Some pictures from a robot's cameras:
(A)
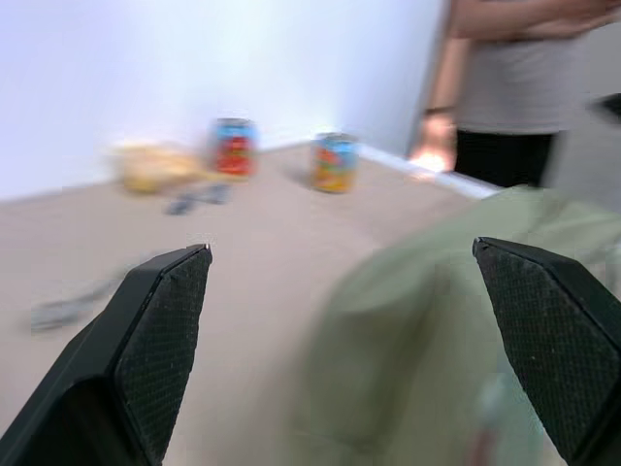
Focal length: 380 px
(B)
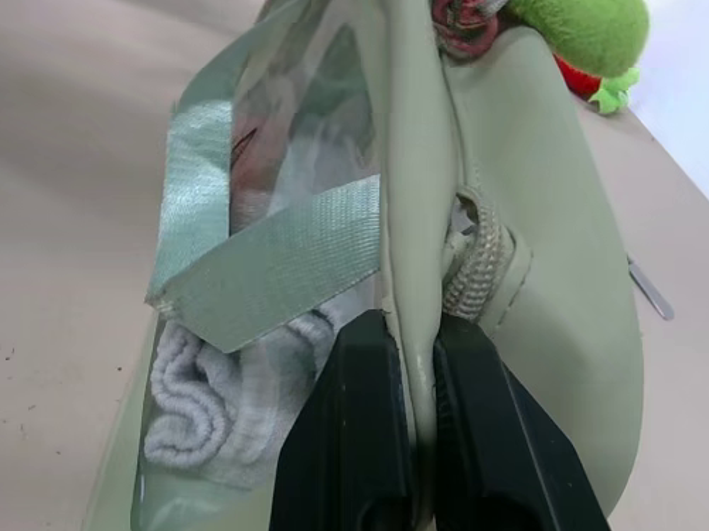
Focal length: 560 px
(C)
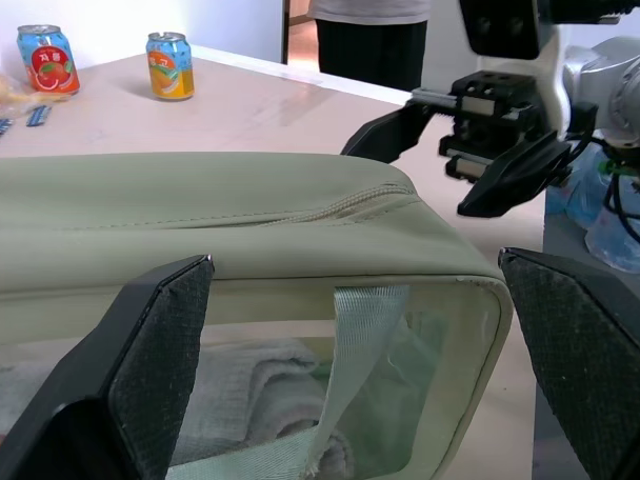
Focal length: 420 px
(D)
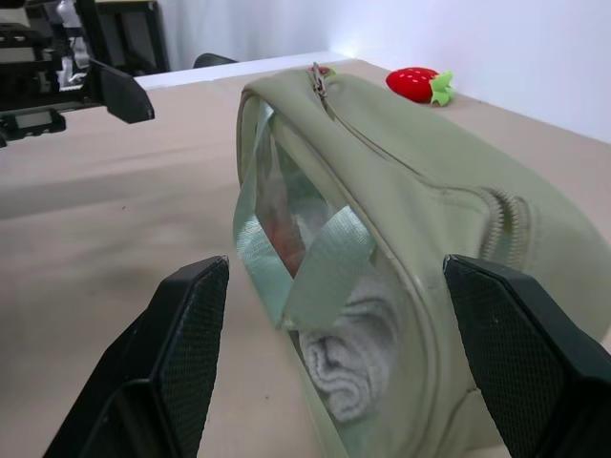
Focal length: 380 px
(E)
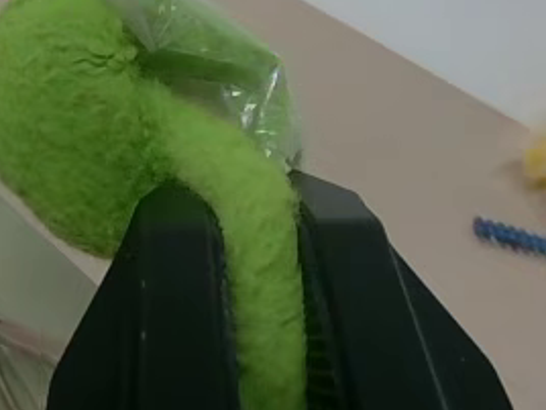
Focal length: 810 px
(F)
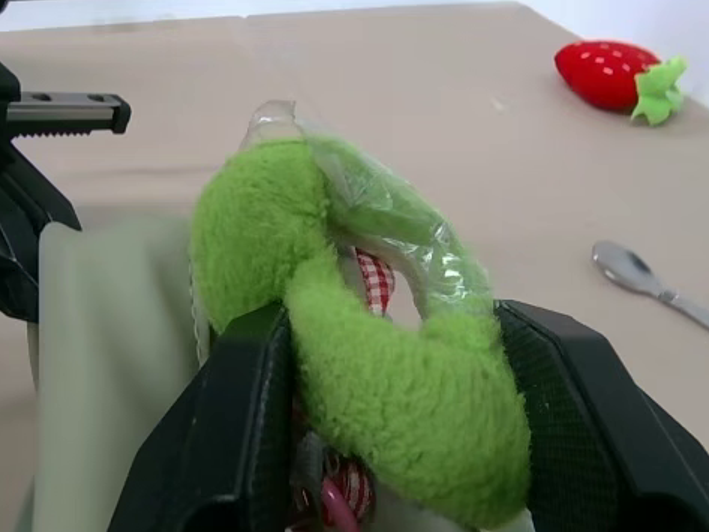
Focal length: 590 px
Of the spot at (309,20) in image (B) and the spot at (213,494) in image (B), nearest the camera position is the spot at (213,494) in image (B).
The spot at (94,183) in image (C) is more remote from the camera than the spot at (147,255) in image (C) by 2.8 centimeters.
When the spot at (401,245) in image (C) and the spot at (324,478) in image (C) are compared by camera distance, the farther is the spot at (324,478) in image (C).
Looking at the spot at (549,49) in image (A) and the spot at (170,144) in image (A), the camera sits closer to the spot at (170,144) in image (A).
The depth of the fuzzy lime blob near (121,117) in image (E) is 9.2 centimeters.
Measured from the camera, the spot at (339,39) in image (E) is 65.9 centimeters away.
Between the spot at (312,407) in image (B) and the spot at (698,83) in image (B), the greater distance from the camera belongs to the spot at (698,83) in image (B).
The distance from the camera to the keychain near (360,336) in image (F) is 8.0 centimeters.
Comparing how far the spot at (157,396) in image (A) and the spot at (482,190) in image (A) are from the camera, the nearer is the spot at (157,396) in image (A).
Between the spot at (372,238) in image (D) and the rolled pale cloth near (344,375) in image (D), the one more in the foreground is the spot at (372,238) in image (D).
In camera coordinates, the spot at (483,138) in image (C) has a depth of 23.8 centimeters.
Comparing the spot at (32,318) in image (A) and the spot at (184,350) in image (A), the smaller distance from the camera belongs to the spot at (184,350) in image (A).
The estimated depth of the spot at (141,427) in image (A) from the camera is 6.3 centimeters.
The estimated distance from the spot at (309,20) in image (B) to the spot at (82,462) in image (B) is 15.9 centimeters.
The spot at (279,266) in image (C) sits 11.0 centimeters from the camera.
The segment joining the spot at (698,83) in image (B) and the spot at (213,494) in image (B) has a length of 71.3 centimeters.
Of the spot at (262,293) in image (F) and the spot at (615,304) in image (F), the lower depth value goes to the spot at (262,293) in image (F).
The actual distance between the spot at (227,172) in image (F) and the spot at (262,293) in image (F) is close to 2.0 centimeters.
